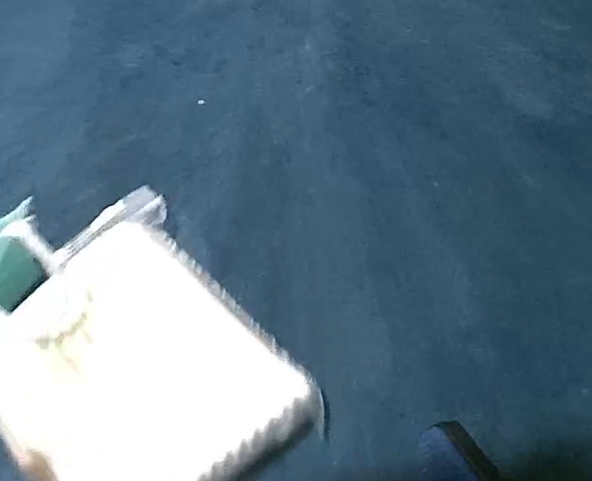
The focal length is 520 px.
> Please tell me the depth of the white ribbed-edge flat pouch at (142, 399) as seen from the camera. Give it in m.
approximately 0.114 m
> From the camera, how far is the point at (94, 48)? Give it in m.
approximately 0.182 m
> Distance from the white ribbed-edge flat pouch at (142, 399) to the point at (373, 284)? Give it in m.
approximately 0.065 m
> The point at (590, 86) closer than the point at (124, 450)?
no
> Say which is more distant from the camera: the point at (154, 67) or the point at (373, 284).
the point at (154, 67)
